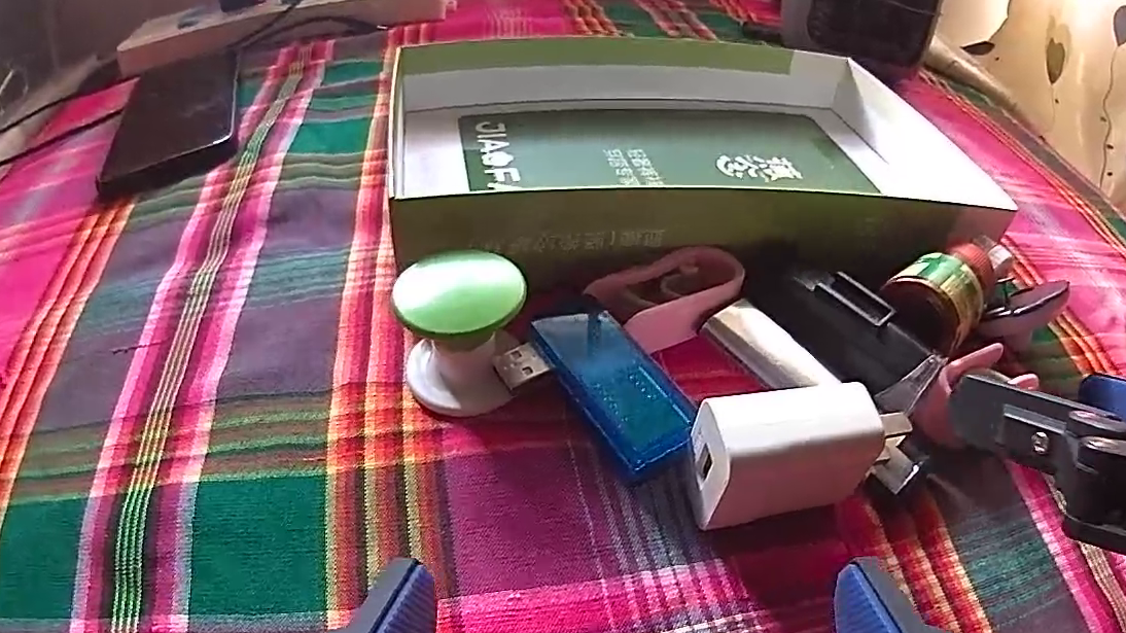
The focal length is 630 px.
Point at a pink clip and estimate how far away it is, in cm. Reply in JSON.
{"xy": [664, 301], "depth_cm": 18.7}
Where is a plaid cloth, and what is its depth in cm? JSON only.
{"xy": [138, 454], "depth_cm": 13.8}
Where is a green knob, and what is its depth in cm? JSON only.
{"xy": [453, 301], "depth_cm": 14.7}
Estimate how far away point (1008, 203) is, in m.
0.226
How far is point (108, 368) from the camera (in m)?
0.154
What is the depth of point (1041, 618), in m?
0.144
